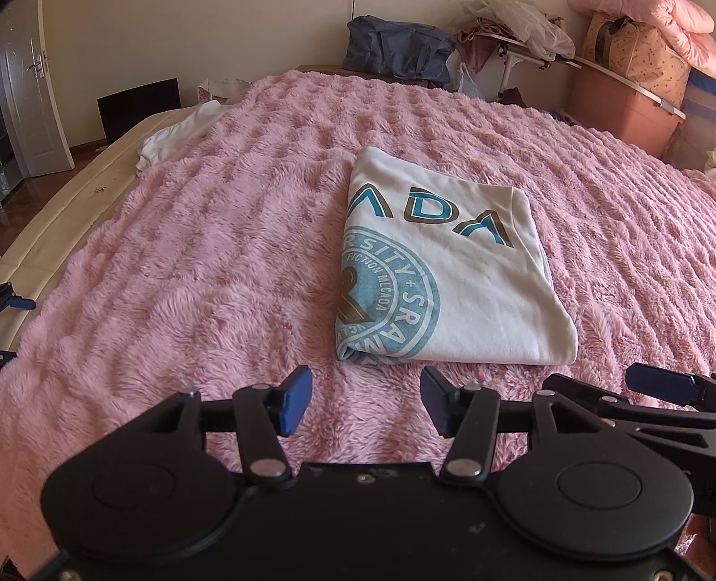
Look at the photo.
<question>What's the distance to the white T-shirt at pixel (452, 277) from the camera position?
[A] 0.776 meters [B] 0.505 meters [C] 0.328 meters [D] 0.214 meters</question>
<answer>[C] 0.328 meters</answer>
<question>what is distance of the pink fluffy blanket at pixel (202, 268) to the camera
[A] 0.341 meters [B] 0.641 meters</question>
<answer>[A] 0.341 meters</answer>
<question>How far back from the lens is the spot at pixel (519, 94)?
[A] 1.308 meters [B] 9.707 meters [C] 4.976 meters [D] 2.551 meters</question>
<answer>[A] 1.308 meters</answer>
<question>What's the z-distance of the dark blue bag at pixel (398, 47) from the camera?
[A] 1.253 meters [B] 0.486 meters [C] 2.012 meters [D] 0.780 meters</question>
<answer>[A] 1.253 meters</answer>
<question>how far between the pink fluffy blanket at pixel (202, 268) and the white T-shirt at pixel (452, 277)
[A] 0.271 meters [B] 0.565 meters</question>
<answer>[A] 0.271 meters</answer>
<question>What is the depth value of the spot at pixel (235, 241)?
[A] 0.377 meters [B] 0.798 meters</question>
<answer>[A] 0.377 meters</answer>
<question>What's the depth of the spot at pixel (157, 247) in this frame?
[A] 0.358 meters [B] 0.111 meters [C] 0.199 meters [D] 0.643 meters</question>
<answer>[A] 0.358 meters</answer>
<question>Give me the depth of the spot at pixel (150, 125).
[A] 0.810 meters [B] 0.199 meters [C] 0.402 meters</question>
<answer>[A] 0.810 meters</answer>
